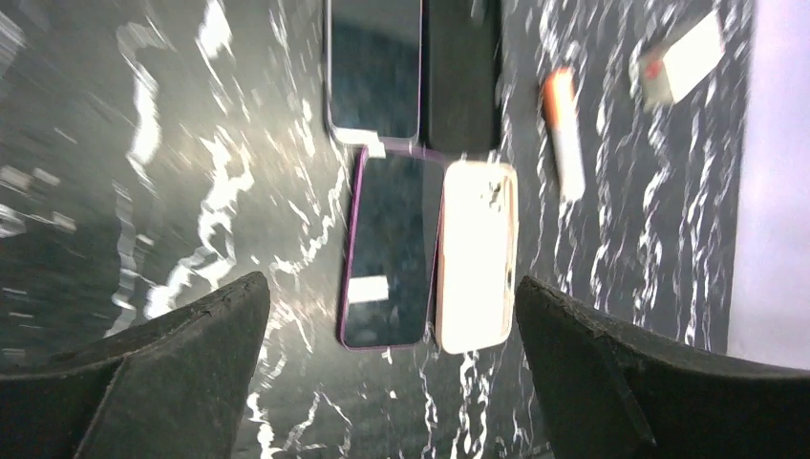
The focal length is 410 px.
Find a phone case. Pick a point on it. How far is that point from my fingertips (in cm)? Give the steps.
Where the fingertips would meet: pixel (390, 282), depth ≈ 14.9 cm
Phone case: pixel (479, 209), depth ≈ 35.0 cm
Forward = object depth - fingertip depth = 35.0 - 14.9 = 20.1 cm
Right of the fingertips ≈ 7.2 cm
Down from the fingertips ≈ -3.8 cm
Distance = √(forward² + right² + down²) = √(20.1² + 7.2² + (-3.8)²) = 21.7 cm
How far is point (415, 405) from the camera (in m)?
0.331
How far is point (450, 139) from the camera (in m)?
0.326
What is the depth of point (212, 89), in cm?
24.1
